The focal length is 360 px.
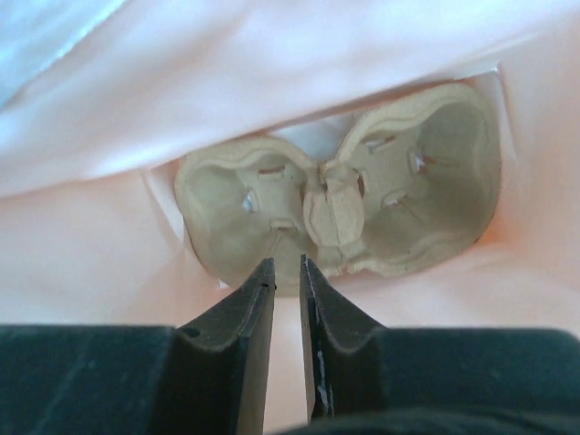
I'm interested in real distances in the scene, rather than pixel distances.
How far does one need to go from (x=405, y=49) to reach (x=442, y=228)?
108 millimetres

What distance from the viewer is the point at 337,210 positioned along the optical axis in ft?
0.69

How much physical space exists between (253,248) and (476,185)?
0.14 meters

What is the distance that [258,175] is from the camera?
0.22 metres

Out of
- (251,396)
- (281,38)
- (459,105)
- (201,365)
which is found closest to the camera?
(201,365)

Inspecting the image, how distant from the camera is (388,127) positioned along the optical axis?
0.20 metres

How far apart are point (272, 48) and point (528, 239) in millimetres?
185

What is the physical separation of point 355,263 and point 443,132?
0.306 ft

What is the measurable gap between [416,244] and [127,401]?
214mm

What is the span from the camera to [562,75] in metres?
0.18

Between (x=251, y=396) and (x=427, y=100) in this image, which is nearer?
(x=251, y=396)

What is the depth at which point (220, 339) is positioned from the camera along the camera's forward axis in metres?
0.07

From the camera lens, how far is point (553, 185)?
20.0 cm

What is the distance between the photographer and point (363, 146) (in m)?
0.21

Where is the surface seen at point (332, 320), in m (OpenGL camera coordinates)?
(0.010, -0.024, -0.083)

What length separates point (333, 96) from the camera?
0.19m

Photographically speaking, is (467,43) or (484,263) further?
(484,263)

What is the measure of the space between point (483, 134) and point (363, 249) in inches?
3.76

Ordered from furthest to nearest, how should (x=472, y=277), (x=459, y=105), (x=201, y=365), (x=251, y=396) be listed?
(x=472, y=277), (x=459, y=105), (x=251, y=396), (x=201, y=365)

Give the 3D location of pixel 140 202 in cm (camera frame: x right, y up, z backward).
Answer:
(-9.1, 0.9, -21.7)

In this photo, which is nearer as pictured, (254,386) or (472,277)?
(254,386)

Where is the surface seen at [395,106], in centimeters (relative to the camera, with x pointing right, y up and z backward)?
(5.7, 6.0, -19.4)

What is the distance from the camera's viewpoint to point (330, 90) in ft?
0.63
